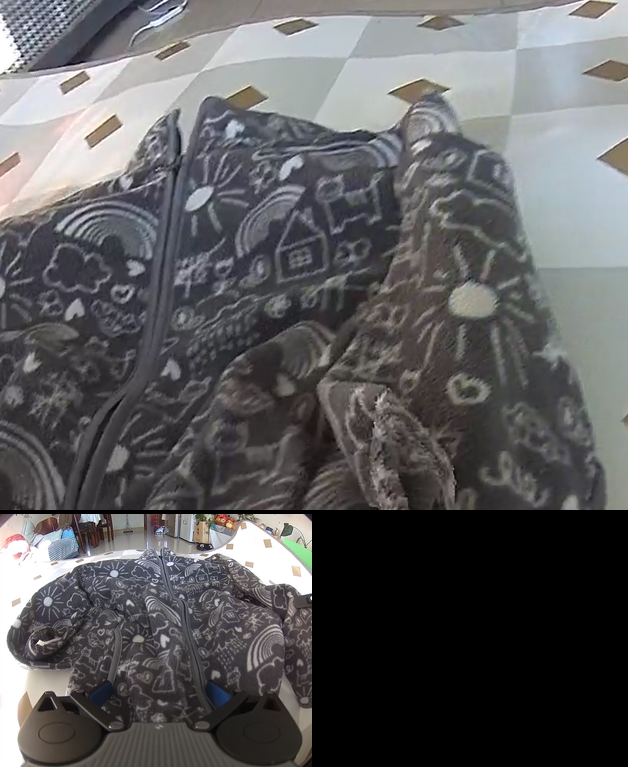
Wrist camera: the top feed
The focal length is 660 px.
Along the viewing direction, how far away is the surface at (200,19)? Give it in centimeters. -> 177 cm
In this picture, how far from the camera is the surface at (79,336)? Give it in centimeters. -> 36 cm
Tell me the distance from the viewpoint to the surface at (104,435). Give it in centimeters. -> 29 cm
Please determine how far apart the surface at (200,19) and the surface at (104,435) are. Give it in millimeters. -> 1673 mm
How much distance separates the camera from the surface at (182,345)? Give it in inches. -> 14 in
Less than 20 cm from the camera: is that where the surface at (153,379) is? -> Nope
